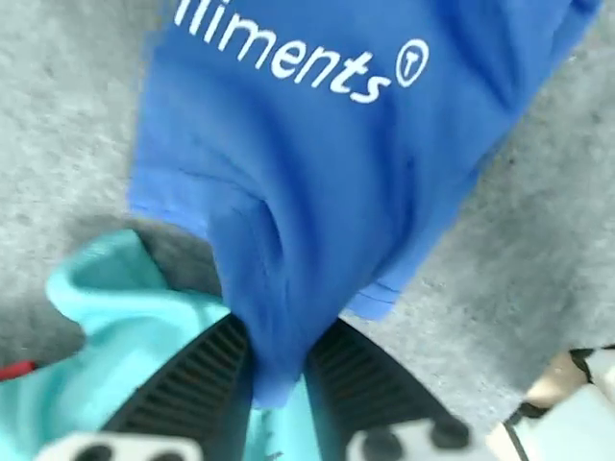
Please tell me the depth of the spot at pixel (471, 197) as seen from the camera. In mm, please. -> 198 mm.
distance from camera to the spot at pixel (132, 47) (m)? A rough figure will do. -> 0.18 m.
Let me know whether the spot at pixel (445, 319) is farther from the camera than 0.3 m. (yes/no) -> No.
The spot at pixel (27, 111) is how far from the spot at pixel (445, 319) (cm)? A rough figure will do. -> 22 cm.
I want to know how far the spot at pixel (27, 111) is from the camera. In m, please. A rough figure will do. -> 0.19 m.
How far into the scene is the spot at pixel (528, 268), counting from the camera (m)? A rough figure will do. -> 0.21 m.
